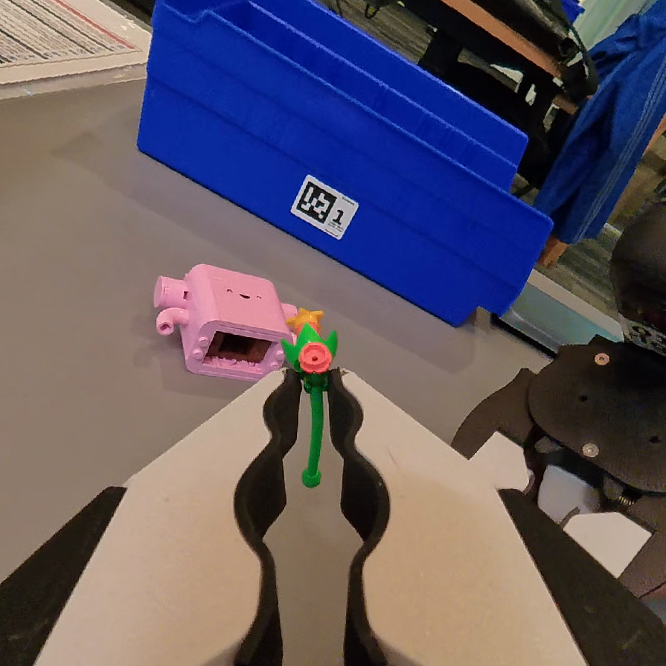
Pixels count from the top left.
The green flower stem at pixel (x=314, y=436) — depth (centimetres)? 16.4
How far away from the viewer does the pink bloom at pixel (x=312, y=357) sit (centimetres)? 14.1
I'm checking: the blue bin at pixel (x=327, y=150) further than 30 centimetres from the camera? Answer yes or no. yes
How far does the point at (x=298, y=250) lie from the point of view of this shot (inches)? 17.5
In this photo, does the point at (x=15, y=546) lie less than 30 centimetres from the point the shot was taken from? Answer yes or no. yes
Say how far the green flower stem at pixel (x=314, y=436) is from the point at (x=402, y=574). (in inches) 3.5
